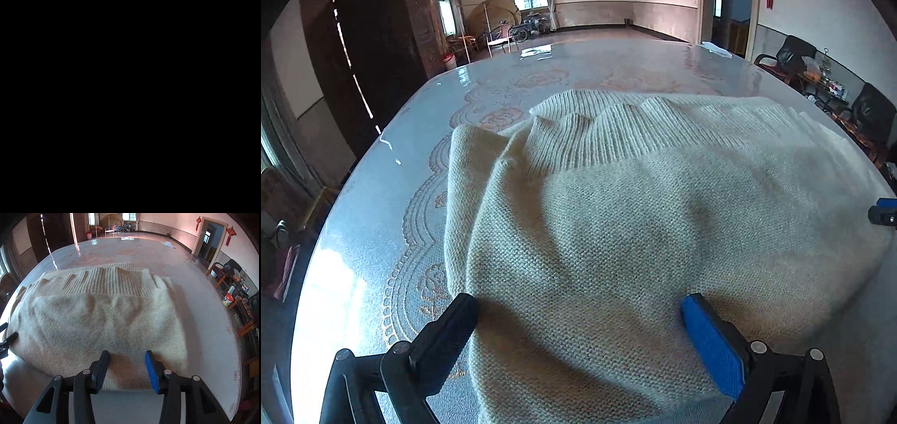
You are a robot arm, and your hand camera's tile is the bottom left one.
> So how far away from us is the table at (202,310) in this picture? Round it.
Its depth is about 19 centimetres.
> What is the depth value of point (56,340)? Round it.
Maybe 13 centimetres.
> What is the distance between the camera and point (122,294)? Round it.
Depth: 18 centimetres.
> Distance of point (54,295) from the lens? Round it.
Roughly 17 centimetres from the viewpoint.
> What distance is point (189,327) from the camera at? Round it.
I'd say 17 centimetres.
